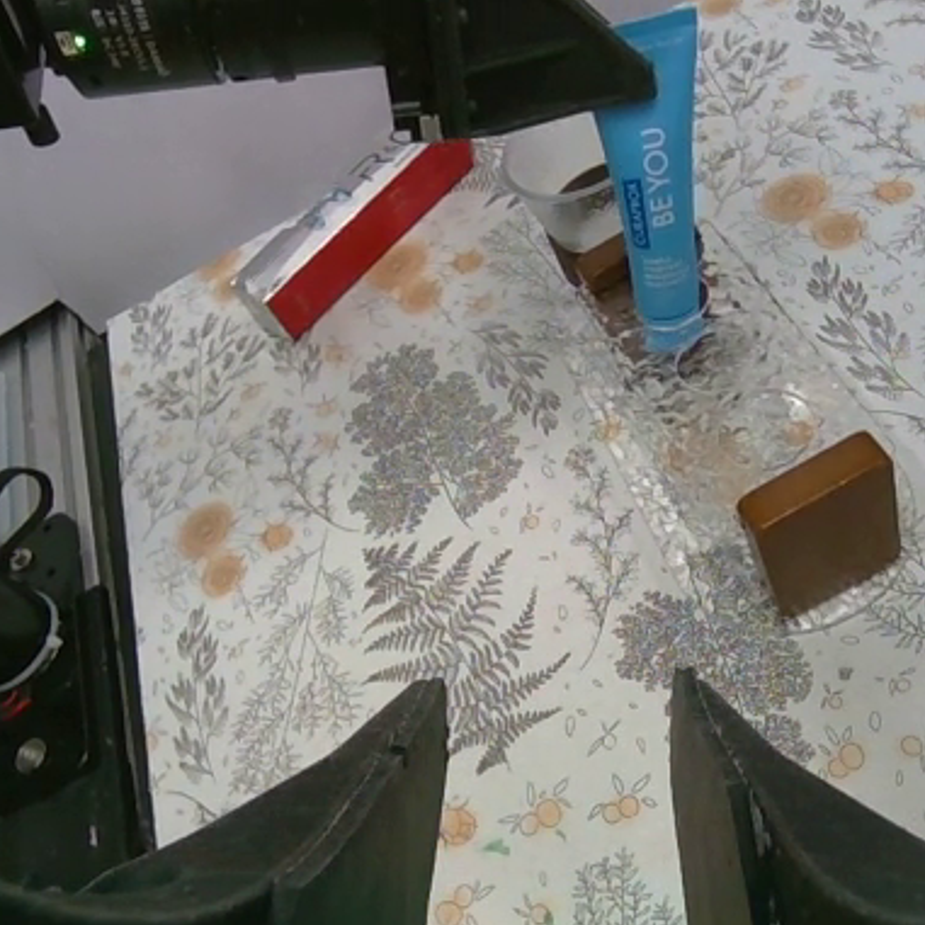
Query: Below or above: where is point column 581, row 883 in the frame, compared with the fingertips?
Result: below
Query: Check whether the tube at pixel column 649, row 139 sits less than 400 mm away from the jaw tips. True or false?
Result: true
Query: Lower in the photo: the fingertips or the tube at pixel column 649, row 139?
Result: the fingertips
